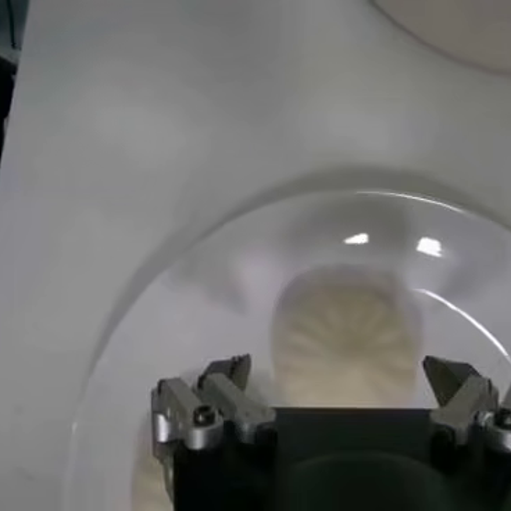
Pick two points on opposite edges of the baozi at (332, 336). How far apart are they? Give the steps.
True size ≈ 8.9 cm
Edges: (271, 336), (420, 336)
Apparent size = 420 − 271 = 149 px
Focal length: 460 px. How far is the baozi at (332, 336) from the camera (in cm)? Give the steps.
Distance = focal length × true size / apparent size = 460 × 8.9 / 149 = 27.5 cm
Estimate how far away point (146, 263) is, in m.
0.27
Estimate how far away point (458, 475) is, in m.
0.14
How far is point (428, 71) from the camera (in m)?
0.30
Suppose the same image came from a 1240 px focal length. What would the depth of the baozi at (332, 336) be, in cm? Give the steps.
Distance = focal length × true size / apparent size = 1240 × 8.9 / 149 = 74.1 cm
